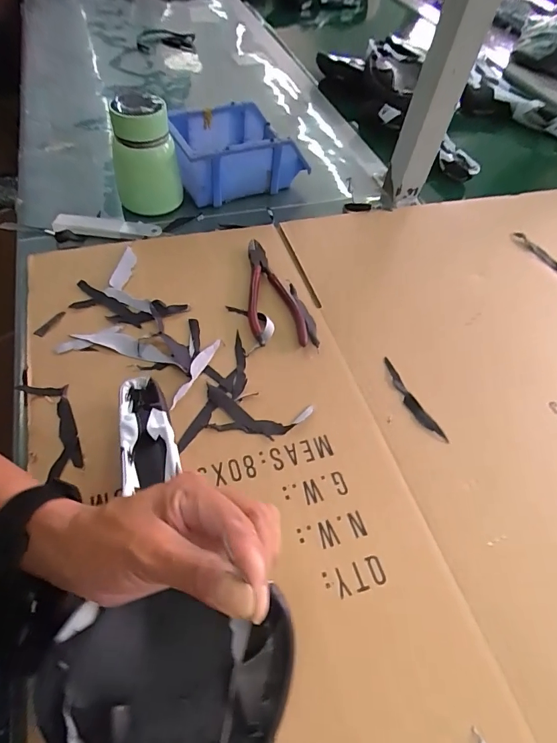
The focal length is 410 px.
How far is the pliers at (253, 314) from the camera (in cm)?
45.2
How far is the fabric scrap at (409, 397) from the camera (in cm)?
39.0
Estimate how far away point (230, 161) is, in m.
0.538
